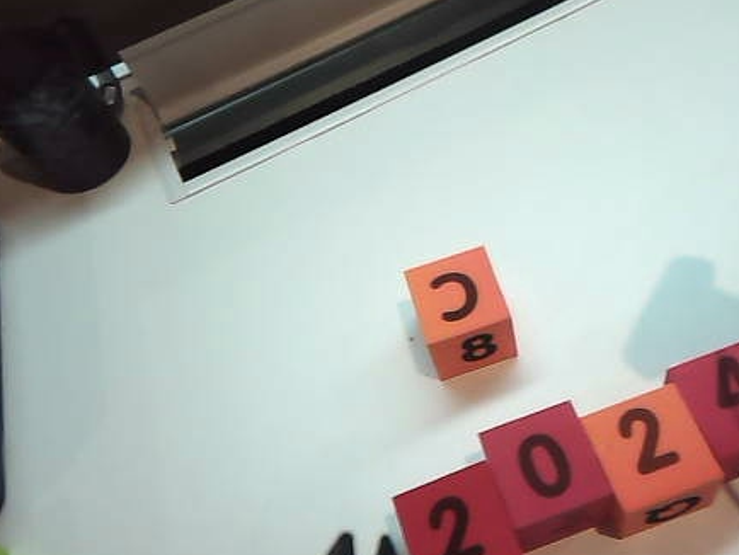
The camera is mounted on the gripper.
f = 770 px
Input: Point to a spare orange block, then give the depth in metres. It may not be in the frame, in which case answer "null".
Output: (458, 314), 0.427 m
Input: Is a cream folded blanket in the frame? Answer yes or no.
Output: No.
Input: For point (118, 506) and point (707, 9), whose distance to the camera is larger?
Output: point (707, 9)
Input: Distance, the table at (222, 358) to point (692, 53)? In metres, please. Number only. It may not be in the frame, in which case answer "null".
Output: 0.397
